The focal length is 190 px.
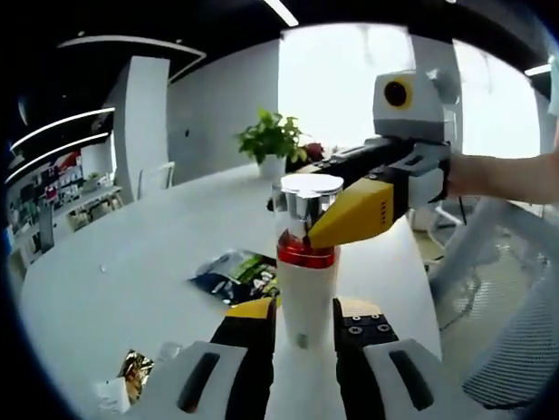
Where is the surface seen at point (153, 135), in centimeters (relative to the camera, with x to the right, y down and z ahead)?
(-174.0, -101.6, 207.1)

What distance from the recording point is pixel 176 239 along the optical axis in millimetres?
406

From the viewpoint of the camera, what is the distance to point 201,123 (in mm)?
2540

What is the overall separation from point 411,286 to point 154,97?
3018 mm

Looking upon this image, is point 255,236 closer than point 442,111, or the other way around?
point 442,111

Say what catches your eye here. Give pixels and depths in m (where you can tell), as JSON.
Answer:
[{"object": "mesh chair", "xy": [523, 338]}, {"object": "gold packet", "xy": [133, 370]}, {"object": "potted plant", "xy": [274, 139], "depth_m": 0.901}, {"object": "white bottle", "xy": [305, 297], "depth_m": 0.106}, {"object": "white table", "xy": [124, 257]}]

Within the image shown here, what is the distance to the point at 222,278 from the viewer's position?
0.271 m

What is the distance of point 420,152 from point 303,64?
2.468 meters

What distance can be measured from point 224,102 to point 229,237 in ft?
8.458

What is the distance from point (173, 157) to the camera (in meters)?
2.891

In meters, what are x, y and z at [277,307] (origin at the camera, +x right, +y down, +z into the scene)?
(-0.004, 0.121, 0.219)

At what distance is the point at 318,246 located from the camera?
8.9cm

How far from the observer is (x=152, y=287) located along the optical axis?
250mm

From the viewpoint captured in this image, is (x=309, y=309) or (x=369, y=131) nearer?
(x=309, y=309)

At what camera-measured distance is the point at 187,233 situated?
1.428 ft

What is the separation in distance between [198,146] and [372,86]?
8.323 feet

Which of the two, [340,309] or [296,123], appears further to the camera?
[296,123]

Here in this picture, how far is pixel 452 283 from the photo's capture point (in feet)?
0.576
